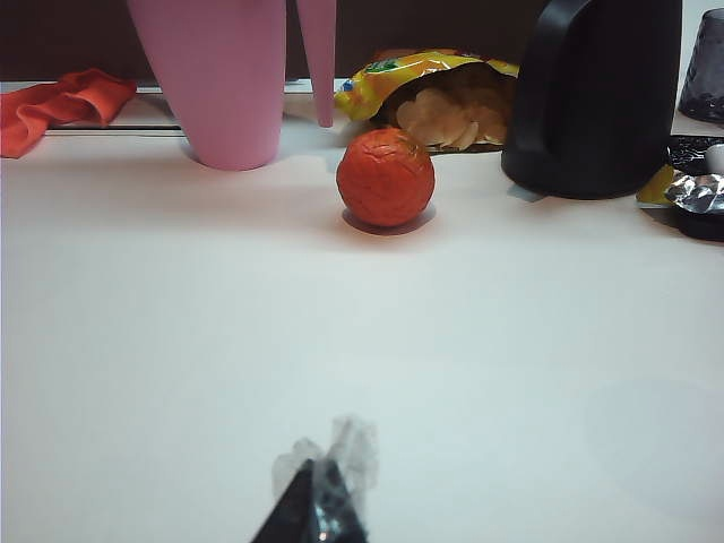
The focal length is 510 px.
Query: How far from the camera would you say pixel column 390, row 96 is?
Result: 0.533 m
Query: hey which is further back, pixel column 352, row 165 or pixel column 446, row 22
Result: pixel column 446, row 22
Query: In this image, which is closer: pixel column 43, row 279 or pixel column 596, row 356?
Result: pixel column 596, row 356
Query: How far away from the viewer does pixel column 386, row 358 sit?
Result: 0.291 m
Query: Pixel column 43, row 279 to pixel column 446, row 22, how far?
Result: 0.505 m
